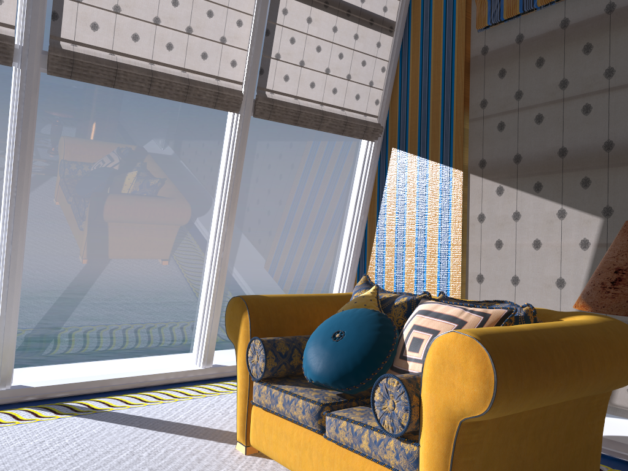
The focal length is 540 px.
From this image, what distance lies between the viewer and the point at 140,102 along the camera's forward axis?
85.2ft

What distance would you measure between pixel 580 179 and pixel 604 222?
0.34 meters

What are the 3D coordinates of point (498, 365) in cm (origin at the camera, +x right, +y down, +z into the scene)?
(51, 37, 162)

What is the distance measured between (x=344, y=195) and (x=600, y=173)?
27.0 m

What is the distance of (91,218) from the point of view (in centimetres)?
2430

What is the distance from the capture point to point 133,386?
418cm

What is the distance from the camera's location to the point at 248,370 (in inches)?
109

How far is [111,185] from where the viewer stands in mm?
24846

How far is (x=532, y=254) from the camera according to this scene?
3.91m

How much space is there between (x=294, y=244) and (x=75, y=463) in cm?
2684

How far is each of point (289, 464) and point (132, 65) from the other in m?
2.76

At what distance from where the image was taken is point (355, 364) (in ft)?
7.56

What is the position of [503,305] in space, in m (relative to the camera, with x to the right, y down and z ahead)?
(0.77, 0.28, 2.36)

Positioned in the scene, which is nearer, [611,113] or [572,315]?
[572,315]

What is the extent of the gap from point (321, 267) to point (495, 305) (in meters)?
27.7

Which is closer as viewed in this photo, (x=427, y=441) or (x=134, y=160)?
(x=427, y=441)

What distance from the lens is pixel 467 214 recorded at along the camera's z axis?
4372 millimetres

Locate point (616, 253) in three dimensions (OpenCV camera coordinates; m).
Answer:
(0.68, 0.03, 1.27)

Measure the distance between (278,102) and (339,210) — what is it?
25973 millimetres

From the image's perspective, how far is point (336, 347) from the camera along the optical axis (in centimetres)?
238

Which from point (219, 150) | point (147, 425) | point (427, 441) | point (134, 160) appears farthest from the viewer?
point (219, 150)

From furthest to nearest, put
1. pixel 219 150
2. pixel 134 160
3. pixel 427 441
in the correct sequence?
pixel 219 150 > pixel 134 160 > pixel 427 441

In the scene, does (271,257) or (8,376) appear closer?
(8,376)
